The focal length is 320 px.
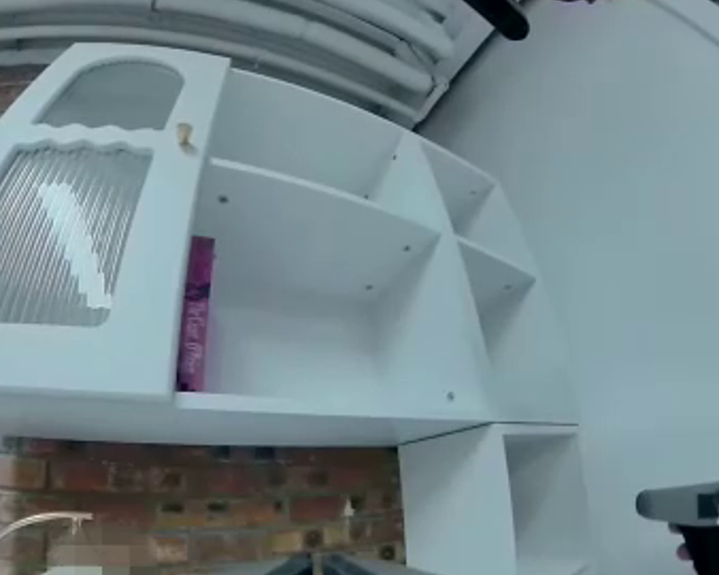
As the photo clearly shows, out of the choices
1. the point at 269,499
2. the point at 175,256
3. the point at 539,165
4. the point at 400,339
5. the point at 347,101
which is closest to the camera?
the point at 175,256

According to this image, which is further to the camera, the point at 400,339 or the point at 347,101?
the point at 347,101

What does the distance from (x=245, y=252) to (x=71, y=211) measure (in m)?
0.300

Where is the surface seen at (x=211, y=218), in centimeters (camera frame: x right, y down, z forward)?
(-22.1, -11.6, 48.0)

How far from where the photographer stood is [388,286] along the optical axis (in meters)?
0.689

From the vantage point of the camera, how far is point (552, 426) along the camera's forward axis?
48.2 cm

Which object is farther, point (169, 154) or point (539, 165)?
point (539, 165)

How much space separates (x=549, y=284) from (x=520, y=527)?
0.642 metres

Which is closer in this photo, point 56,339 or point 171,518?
point 56,339

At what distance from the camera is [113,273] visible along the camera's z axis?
0.839 ft

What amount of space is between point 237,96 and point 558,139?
0.906 meters

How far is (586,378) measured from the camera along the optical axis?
71.4cm

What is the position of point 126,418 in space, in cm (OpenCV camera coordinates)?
(-23.0, 11.6, 24.8)

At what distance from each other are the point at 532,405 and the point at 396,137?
2.167ft

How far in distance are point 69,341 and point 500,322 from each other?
0.804 metres

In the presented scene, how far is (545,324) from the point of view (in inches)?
26.15

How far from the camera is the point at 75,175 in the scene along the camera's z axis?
29.9cm

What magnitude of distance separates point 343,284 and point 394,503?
1.595ft

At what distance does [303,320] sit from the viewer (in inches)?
25.00

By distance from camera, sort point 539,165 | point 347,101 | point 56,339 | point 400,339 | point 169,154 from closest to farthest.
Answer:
point 56,339 < point 169,154 < point 400,339 < point 539,165 < point 347,101

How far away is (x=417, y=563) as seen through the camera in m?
0.423

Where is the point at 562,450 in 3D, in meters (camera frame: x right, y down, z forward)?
(0.416, 0.291, 0.537)

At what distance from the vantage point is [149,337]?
234 mm
